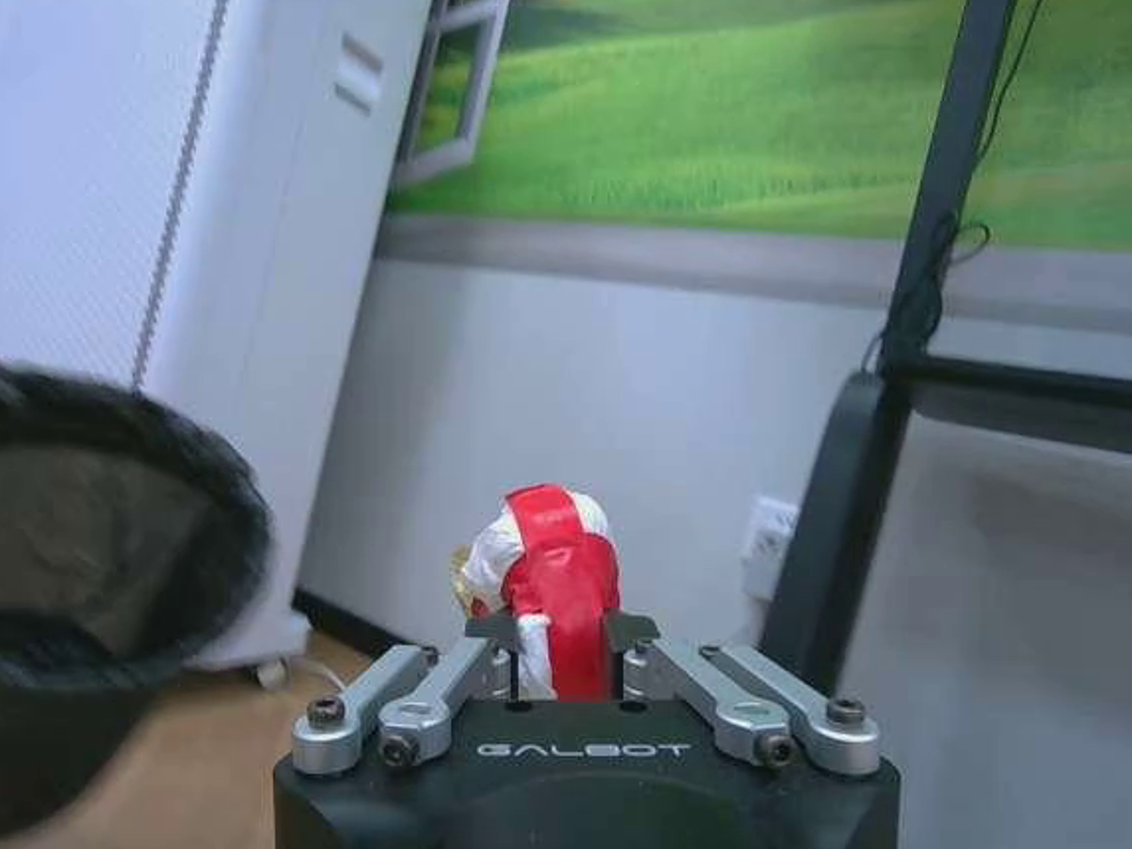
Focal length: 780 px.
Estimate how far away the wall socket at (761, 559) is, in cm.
96.5
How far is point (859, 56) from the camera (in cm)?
95.9
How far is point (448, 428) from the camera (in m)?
1.27
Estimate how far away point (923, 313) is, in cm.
78.0
